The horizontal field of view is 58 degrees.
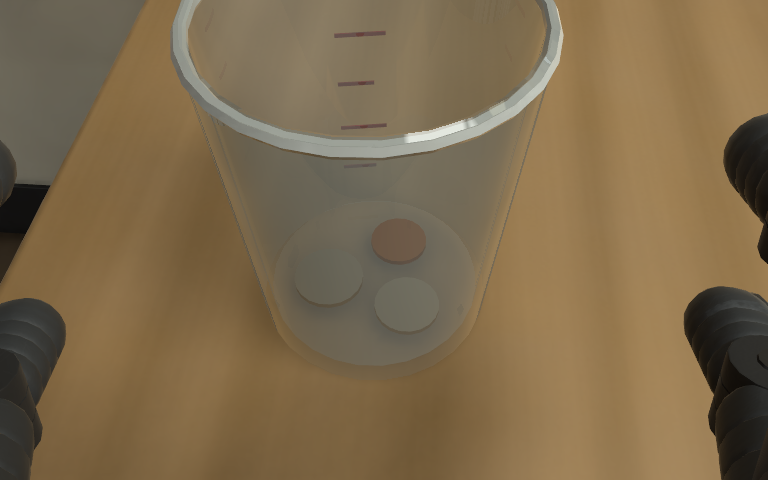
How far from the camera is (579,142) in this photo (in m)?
0.294

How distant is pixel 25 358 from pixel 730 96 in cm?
29.9

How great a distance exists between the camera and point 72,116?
52.32 inches

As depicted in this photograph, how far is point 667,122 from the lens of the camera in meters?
0.301

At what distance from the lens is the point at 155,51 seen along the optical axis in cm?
33.5

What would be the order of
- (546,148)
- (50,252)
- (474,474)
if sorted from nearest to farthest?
(474,474)
(50,252)
(546,148)

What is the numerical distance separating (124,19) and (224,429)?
3.574 ft

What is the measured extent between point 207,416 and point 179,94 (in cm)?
15.9

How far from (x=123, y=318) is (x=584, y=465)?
159 mm

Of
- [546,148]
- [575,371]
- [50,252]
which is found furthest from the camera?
[546,148]

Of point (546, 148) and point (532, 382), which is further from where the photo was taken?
point (546, 148)

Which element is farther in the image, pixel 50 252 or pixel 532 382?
pixel 50 252

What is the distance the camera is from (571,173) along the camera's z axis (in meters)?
0.283

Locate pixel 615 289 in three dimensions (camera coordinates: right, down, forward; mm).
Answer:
(82, 18, 247)

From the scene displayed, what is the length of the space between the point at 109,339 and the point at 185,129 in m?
0.104

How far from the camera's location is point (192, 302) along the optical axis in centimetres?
24.5

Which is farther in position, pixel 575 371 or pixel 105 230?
pixel 105 230

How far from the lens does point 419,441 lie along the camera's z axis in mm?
213

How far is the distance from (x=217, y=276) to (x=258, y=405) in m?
0.054

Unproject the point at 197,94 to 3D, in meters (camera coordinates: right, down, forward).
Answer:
(-0.039, -0.031, 0.147)

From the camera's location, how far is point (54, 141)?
1.387 m

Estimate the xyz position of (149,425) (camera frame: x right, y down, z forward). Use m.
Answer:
(-0.073, 0.058, 0.217)

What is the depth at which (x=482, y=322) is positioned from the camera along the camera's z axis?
0.784ft
